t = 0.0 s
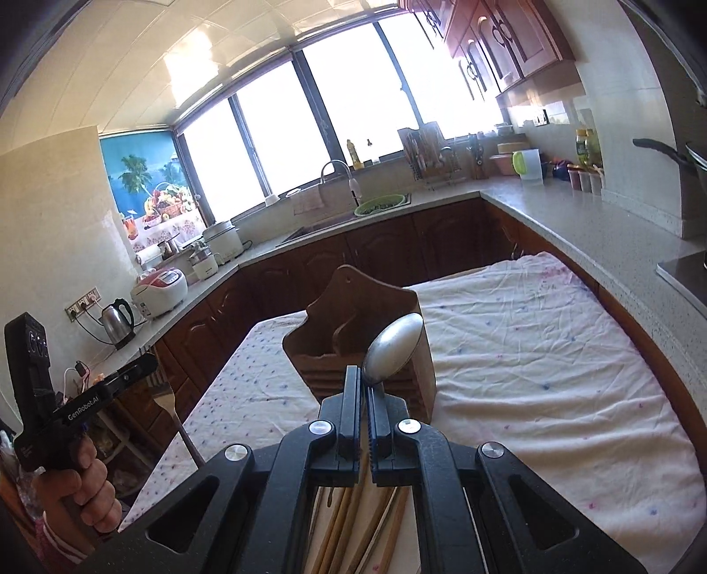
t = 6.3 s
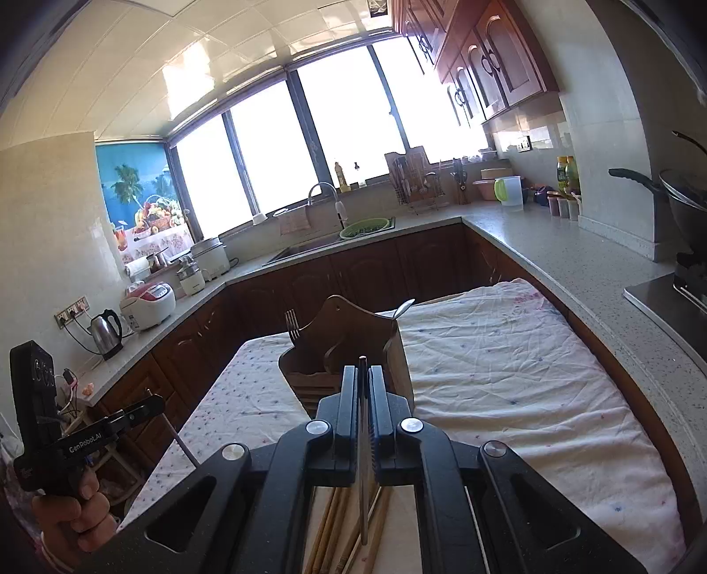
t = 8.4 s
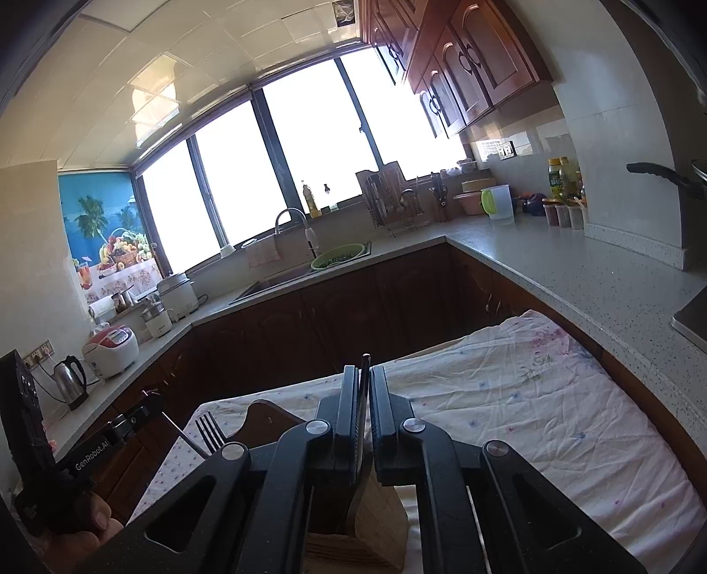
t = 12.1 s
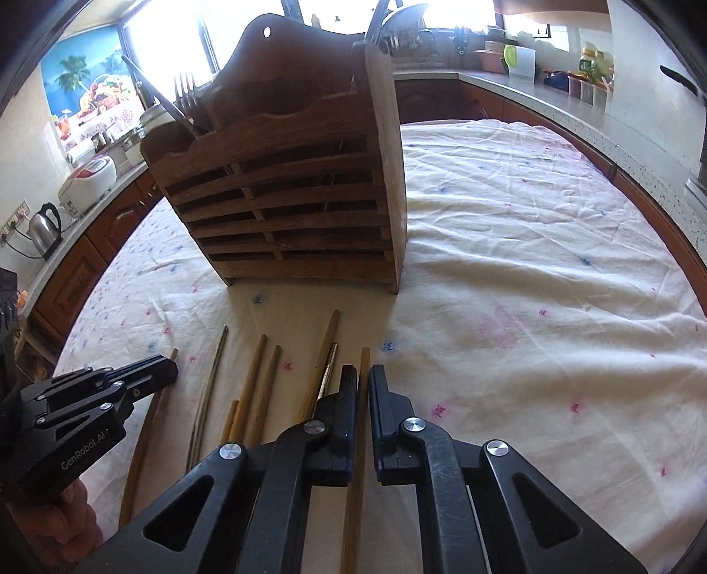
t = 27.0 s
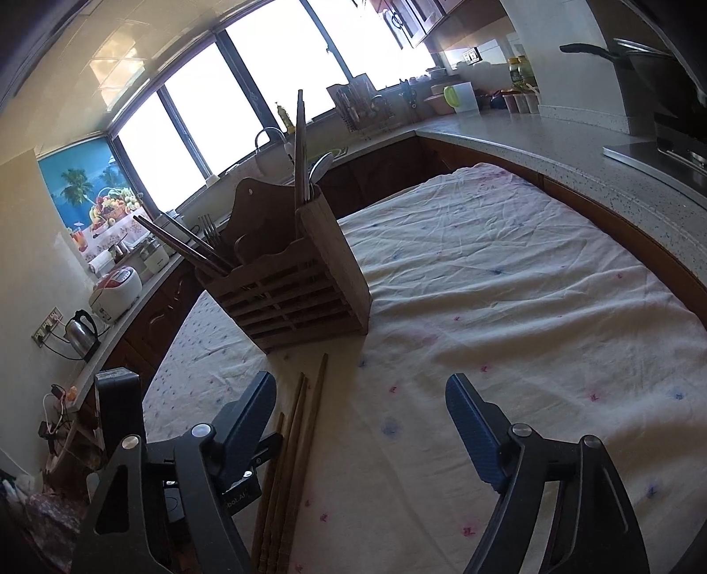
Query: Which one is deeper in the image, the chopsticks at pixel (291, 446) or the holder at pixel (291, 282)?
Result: The holder is further.
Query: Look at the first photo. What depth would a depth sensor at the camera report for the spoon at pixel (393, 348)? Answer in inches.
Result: I'd estimate 4.4 in.
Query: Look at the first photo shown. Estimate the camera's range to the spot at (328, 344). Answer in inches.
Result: 13.4 in or so.
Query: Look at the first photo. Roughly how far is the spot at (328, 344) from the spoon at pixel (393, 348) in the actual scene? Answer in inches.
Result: Around 9.3 in.
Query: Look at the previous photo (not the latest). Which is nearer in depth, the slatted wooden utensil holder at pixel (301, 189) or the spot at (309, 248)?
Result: The slatted wooden utensil holder at pixel (301, 189) is in front.
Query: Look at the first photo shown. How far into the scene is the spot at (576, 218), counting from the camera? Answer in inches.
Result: It's about 19.9 in away.
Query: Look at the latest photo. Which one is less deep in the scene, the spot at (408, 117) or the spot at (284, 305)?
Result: Pretty sure it's the spot at (284, 305).
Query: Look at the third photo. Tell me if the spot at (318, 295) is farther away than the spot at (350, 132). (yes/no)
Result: No
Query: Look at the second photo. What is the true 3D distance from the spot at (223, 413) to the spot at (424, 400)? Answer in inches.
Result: About 15.2 in apart.
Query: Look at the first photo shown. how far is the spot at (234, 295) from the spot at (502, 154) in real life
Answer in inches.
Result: Best guess: 70.2 in.
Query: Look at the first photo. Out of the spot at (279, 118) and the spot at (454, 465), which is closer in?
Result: The spot at (454, 465), by the look of it.
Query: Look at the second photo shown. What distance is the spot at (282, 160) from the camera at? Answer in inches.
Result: Approximately 74.7 in.
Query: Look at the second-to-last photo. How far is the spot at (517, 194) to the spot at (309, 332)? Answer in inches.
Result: The distance is about 8.8 in.
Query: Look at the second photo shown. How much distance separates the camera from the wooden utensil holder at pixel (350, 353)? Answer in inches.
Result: It's about 13.0 in away.
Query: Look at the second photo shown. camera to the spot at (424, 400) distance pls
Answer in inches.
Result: Close to 14.8 in.
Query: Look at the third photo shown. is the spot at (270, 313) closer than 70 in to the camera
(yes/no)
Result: Yes
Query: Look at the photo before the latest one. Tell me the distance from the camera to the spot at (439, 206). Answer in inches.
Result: Its depth is about 8.4 in.
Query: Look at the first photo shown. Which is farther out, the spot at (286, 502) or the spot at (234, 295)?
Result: The spot at (234, 295) sits farther back.
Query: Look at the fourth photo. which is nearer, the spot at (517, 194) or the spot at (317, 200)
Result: The spot at (317, 200).
